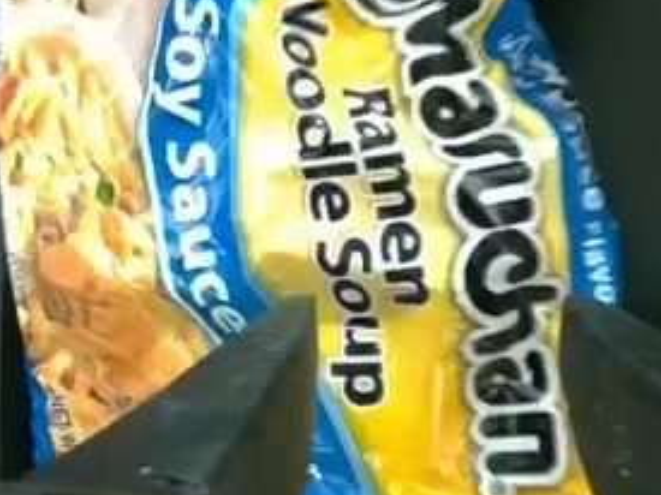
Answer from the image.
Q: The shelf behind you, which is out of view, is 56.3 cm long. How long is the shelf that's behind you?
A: 56.3 cm
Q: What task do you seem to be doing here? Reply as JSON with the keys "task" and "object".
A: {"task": "grasping or handling a package", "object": "packet of Maruchan ramen noodle soup"}
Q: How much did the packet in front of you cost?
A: I can't tell the packet's price from this photo.
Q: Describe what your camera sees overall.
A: A shiny blue and yellow packet of Maruchan Ramen Noodle Soup in soy sauce flavor fills most of the view, with its text running down the image. A picture of noodles is printed on its left side. Two dark gripper fingers reach in from the bottom, and the background is very dark.
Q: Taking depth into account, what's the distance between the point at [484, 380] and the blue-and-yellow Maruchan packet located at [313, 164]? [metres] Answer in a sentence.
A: The blue-and-yellow Maruchan packet located at [313, 164] lies at a distance from the point at [484, 380] of about 0.04 m.
